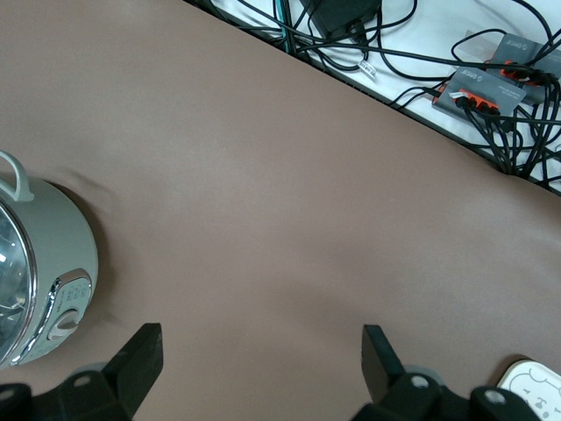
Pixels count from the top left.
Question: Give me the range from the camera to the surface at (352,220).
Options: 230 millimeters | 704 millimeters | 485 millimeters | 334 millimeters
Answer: 485 millimeters

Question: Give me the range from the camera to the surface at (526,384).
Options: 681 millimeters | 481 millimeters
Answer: 481 millimeters

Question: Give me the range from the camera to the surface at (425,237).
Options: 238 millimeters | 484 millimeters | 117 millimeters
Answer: 484 millimeters

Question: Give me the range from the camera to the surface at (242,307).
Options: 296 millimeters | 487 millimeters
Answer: 487 millimeters

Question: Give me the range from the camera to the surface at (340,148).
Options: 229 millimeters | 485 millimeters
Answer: 485 millimeters

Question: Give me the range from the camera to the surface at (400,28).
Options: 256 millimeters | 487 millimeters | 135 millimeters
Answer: 487 millimeters

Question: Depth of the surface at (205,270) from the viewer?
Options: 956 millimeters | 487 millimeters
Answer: 487 millimeters

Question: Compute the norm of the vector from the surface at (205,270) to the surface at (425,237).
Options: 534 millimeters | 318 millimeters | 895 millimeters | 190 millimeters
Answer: 318 millimeters

